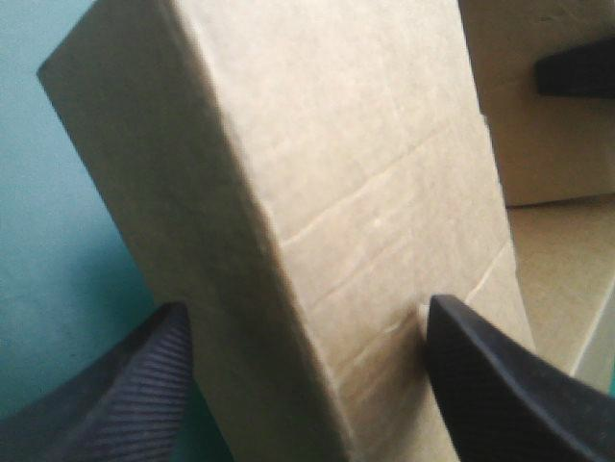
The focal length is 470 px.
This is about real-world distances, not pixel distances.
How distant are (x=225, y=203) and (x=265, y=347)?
0.04 metres

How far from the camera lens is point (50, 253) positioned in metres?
0.30

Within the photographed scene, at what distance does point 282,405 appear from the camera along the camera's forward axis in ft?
0.39

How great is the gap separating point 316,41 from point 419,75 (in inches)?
1.72

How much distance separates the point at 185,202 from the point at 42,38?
30.7 centimetres

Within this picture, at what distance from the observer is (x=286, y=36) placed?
0.314 feet

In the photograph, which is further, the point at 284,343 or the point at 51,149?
the point at 51,149

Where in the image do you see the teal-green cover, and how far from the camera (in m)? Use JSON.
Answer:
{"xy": [58, 242], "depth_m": 0.302}

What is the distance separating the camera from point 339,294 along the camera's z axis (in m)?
0.10

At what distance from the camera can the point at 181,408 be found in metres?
0.11

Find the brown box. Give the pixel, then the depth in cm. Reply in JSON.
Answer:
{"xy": [356, 173], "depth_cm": 11.0}

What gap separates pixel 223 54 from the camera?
84 mm

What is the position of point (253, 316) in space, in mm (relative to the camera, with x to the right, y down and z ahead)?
(-11, 24, 107)

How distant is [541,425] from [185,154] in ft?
0.25

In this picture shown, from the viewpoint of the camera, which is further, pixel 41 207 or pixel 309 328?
pixel 41 207

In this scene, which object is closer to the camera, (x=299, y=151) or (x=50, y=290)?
(x=299, y=151)

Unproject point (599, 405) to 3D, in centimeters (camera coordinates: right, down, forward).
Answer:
(4.3, 2.9, 7.0)

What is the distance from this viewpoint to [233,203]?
91 mm

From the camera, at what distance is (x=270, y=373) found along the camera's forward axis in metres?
0.12
